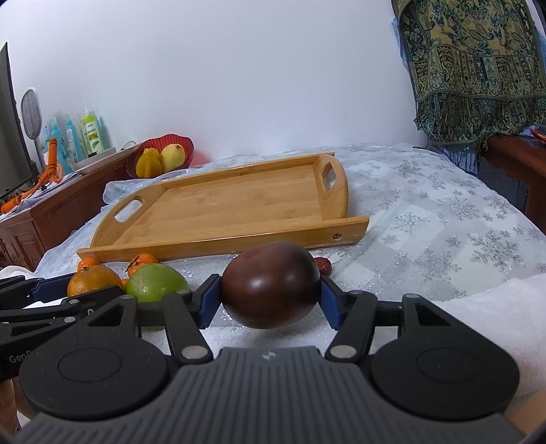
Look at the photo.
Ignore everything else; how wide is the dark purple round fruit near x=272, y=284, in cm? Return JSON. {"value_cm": 5.3}
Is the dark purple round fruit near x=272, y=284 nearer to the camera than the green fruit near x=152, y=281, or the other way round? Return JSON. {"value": "dark purple round fruit"}
